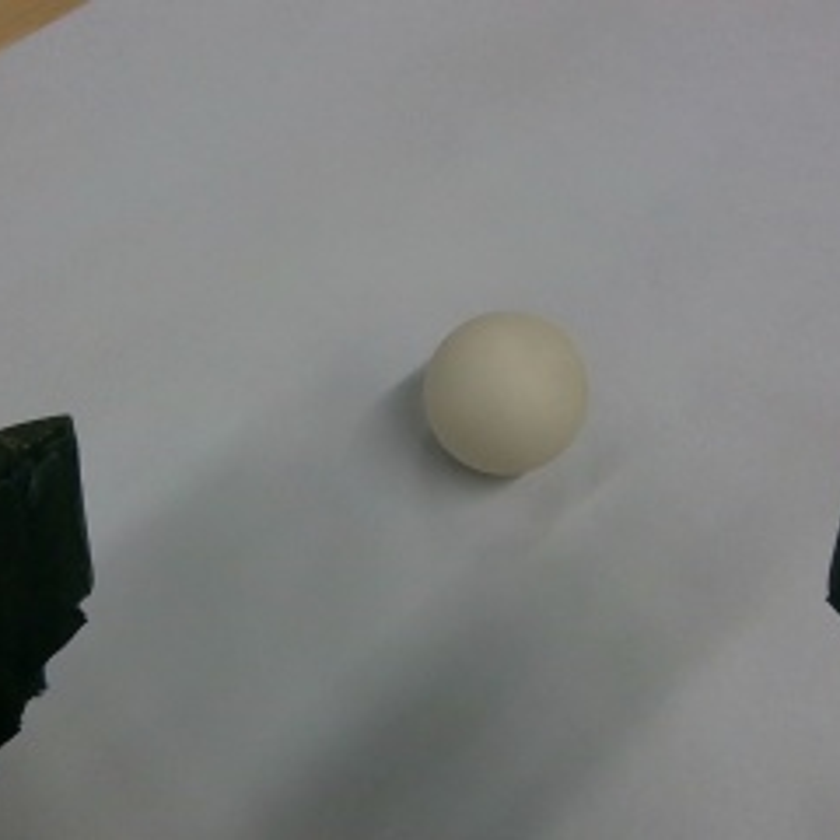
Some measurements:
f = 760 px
Operator: What's the grasp width for the ball?
(a) 2.0 cm
(b) 1.1 cm
(c) 3.9 cm
(d) 7.6 cm
Robot: (c) 3.9 cm
Operator: Compute the depth of the ball in camera coordinates.
(a) 70.7 cm
(b) 142.4 cm
(c) 17.4 cm
(d) 35.1 cm
Robot: (c) 17.4 cm
